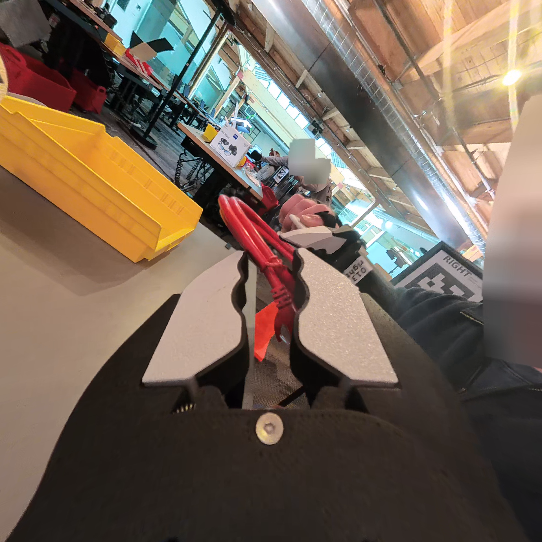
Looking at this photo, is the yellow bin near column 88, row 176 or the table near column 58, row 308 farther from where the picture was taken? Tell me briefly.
The yellow bin.
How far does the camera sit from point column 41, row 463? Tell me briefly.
I'd estimate 19 centimeters.
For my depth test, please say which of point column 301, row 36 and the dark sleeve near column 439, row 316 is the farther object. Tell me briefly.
My answer is point column 301, row 36.
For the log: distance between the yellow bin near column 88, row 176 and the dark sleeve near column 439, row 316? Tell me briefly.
I get 64 centimeters.
